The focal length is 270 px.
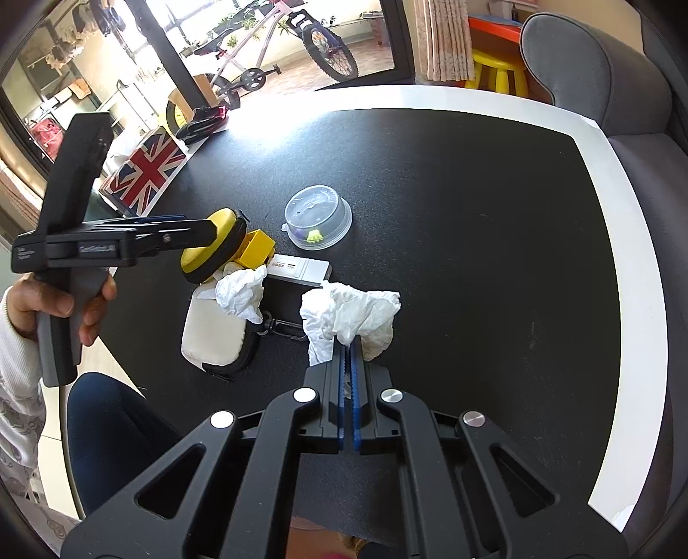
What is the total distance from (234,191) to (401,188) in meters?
0.208

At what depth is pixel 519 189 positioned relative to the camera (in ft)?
0.649

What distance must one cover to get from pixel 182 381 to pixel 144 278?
0.177m

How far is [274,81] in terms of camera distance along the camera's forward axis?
1.685 m

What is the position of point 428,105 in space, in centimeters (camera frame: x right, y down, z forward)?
(11.6, -23.8, 29.3)

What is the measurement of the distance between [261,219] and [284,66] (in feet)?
9.018

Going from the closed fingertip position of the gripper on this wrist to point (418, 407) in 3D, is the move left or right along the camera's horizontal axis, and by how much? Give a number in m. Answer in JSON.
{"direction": "right", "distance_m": 0.022}

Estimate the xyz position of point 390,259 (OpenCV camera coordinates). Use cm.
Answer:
(3.6, -1.5, 20.0)

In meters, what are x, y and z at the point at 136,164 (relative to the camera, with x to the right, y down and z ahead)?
(-0.380, -0.210, 0.340)

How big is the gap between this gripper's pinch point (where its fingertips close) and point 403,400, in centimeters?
5.6

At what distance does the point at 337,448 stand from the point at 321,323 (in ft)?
0.189

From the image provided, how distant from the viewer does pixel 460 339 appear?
159 millimetres

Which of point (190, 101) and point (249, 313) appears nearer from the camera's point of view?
point (249, 313)

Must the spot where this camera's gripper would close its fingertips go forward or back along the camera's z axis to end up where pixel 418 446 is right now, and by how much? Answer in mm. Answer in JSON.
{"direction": "back", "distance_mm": 73}

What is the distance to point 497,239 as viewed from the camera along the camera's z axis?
0.601 ft

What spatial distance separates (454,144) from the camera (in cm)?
24.4

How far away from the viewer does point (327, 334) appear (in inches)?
4.56

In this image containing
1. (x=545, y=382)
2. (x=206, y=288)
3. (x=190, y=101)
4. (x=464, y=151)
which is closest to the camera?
(x=545, y=382)

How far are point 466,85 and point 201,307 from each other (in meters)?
1.409

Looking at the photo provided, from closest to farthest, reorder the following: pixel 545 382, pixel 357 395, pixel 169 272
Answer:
pixel 357 395 < pixel 545 382 < pixel 169 272

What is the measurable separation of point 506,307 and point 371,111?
308 mm

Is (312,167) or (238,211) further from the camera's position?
(312,167)

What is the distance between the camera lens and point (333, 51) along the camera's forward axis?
1147 mm

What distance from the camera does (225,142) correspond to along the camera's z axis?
1.302 feet

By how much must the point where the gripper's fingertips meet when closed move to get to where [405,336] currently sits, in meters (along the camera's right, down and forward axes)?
(0.040, 0.002, 0.041)

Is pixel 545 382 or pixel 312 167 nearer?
pixel 545 382

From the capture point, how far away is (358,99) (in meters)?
0.343
